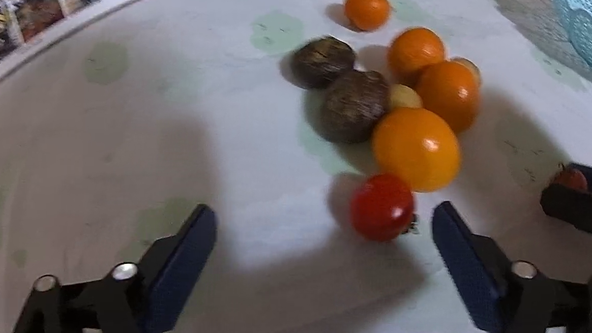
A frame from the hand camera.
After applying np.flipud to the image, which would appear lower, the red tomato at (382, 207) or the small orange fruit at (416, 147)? the small orange fruit
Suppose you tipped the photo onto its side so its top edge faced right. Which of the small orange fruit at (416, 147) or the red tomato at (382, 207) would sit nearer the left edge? the red tomato
